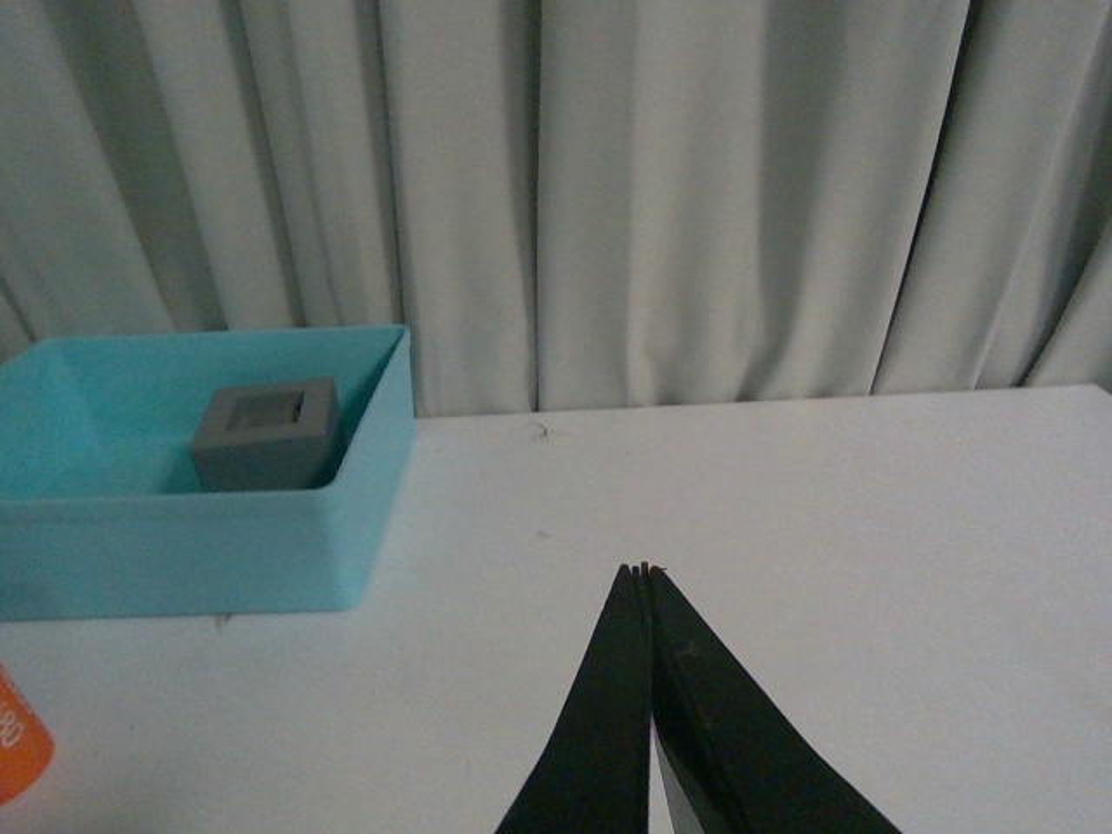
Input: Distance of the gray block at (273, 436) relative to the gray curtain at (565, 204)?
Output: about 28.1 cm
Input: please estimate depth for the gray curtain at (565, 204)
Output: about 54.4 cm
